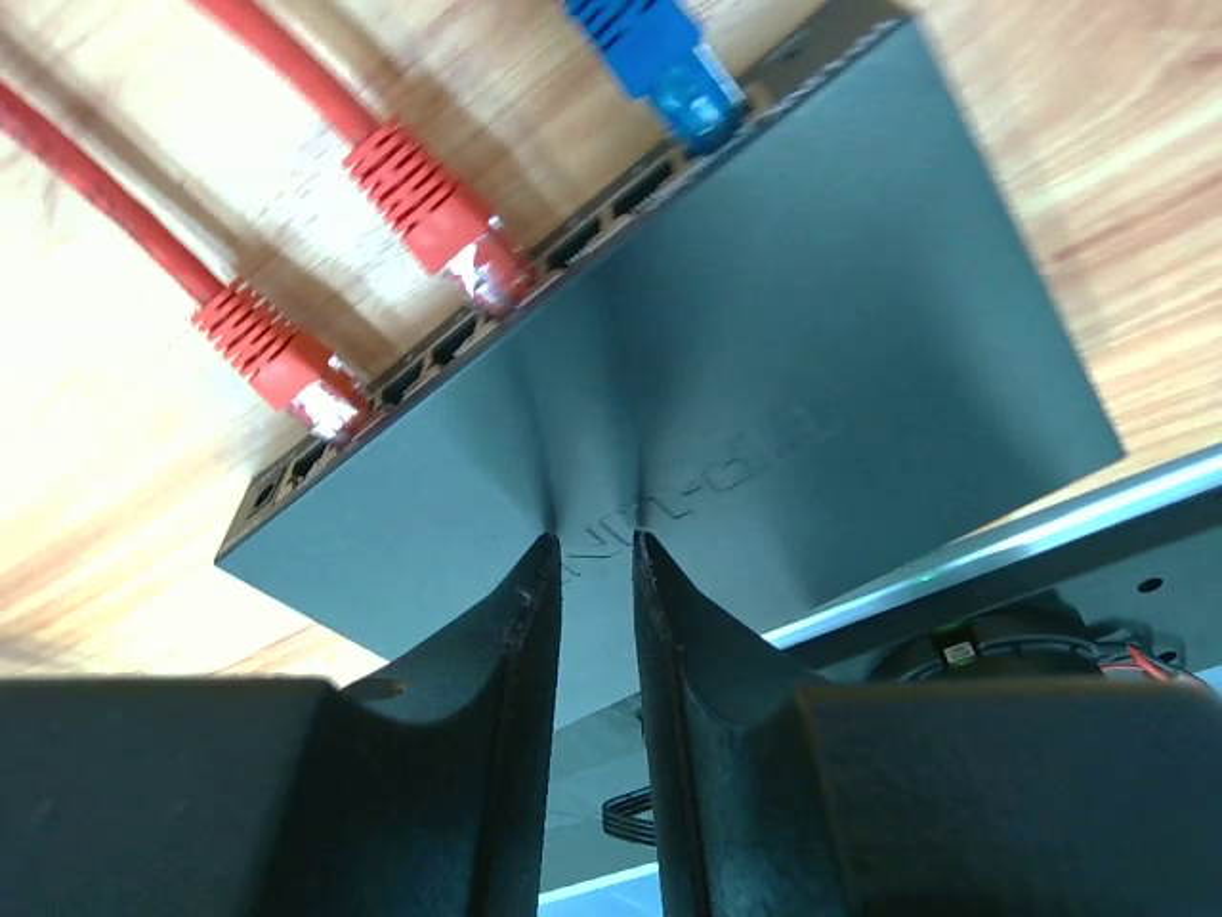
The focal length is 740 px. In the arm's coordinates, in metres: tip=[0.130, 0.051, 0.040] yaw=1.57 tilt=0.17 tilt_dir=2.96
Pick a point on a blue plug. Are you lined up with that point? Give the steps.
Blue plug: pixel (659, 58)
Spot straight below the gripper: (596, 544)
Offset right in the picture ≈ 0.010 m
Offset up in the picture ≈ 0.088 m
Picture right, in the arm's axes = (cos(yaw), sin(yaw)) = (cos(1.57), sin(1.57)) = (0.001, 1.000)
Picture up, in the arm's axes = (-sin(yaw), cos(yaw)) = (-1.000, 0.001)
Move = offset right × picture right + offset up × picture up = 0.010 × (0.001, 1.000) + 0.088 × (-1.000, 0.001) = (-0.088, 0.010) m
Goal = tip + move = (0.130, 0.051) + (-0.088, 0.010) = (0.042, 0.061) m
Distance to move = √((-0.088)² + 0.010²) = 0.089 m
Lined up (within 0.02 m)? 0.089 ≥ 0.02, so no
